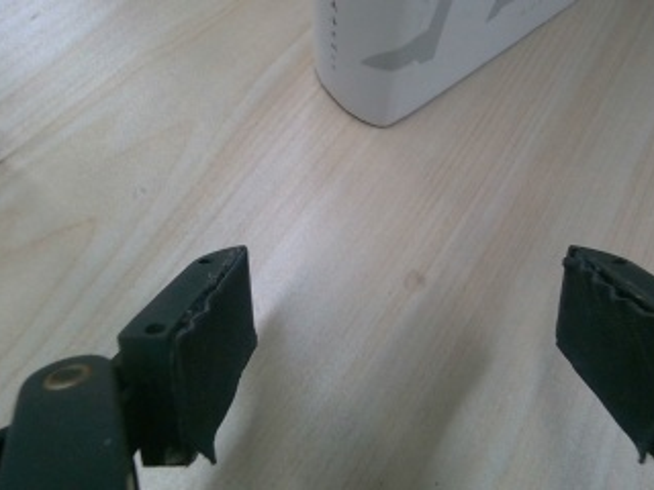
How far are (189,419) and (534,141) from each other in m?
0.133

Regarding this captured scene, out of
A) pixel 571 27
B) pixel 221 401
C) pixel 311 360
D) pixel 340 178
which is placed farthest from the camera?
pixel 571 27

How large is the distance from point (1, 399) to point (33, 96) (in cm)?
9.3

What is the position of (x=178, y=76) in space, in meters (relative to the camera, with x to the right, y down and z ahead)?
(-0.049, -0.057, 0.153)

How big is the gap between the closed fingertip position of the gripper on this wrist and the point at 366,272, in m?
0.015

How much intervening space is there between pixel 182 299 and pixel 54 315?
0.067 meters

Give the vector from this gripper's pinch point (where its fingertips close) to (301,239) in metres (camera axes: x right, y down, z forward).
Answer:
(-0.026, -0.009, 0.018)

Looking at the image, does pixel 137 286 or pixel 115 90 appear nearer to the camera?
pixel 137 286

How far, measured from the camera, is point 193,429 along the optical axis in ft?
0.225

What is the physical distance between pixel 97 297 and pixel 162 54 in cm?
8.6

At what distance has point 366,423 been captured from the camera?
0.111 meters

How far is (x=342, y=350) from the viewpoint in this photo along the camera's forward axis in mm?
118

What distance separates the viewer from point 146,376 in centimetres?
6.6

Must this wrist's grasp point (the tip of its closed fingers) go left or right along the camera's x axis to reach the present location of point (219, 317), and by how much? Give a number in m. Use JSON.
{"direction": "left", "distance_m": 0.038}

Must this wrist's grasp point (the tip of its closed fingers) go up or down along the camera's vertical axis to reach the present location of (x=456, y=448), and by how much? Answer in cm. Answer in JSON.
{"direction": "down", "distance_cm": 4.3}

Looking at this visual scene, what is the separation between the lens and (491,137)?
144 mm

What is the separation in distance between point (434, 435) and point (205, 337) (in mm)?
67

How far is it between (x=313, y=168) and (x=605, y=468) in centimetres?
11.5

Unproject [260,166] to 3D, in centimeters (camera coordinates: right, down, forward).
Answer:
(-2.0, -2.4, 13.9)

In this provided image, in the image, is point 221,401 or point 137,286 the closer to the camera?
point 221,401

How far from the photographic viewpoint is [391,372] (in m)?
0.116

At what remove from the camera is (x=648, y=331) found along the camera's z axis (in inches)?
2.31

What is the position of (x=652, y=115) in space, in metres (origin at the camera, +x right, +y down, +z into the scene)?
(0.117, -0.047, 0.149)

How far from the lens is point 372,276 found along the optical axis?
0.125m

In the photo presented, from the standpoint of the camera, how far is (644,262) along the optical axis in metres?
0.127

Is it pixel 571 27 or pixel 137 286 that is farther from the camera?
pixel 571 27

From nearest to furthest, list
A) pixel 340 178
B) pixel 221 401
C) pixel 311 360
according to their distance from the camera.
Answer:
pixel 221 401
pixel 311 360
pixel 340 178
